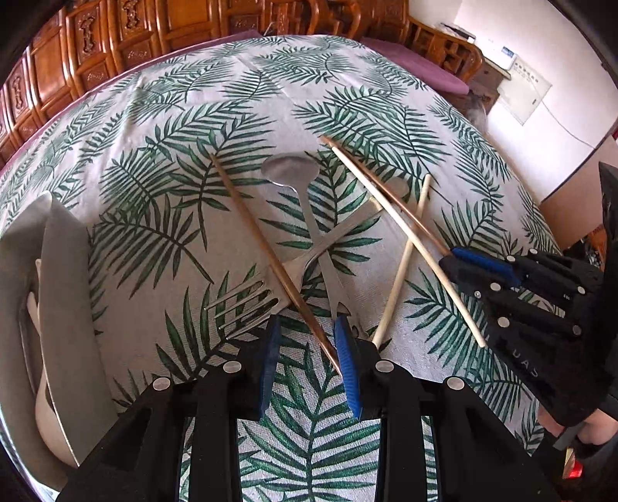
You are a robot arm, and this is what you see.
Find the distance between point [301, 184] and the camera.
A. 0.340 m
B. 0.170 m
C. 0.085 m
B.
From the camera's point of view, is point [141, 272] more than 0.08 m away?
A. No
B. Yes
B.
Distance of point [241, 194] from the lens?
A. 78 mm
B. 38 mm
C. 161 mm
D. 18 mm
C.
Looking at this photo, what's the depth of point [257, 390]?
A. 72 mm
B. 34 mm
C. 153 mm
A.
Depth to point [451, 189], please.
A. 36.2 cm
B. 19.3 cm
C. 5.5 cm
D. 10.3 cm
B.
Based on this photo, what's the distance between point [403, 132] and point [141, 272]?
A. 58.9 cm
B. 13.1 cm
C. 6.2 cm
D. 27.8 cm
D.
